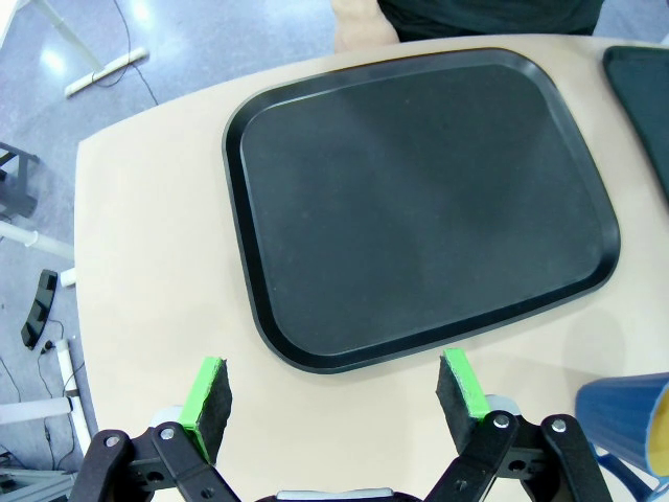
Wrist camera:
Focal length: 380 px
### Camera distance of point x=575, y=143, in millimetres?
316mm.

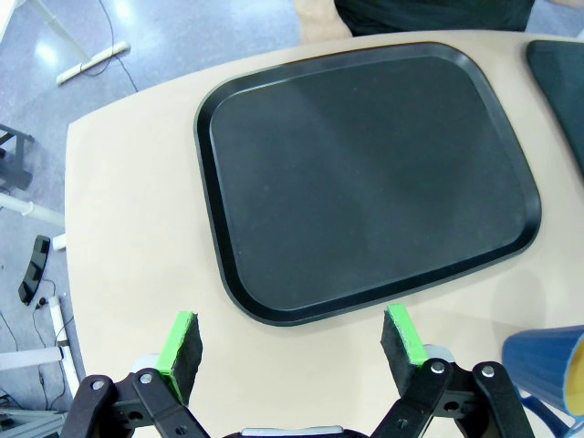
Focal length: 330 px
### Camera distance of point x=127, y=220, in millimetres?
326mm.

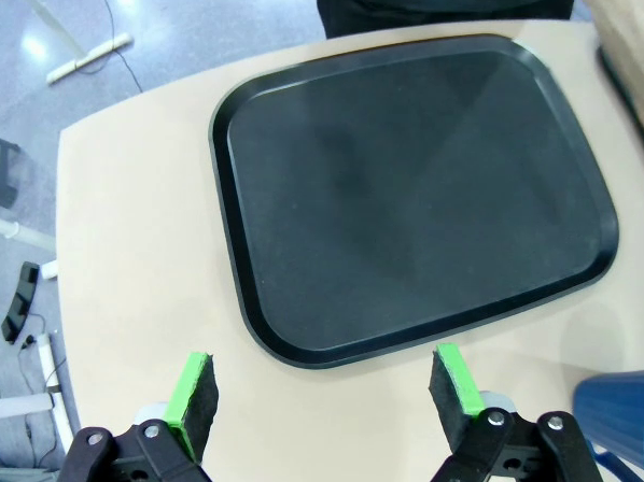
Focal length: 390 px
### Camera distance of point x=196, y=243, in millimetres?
322mm.

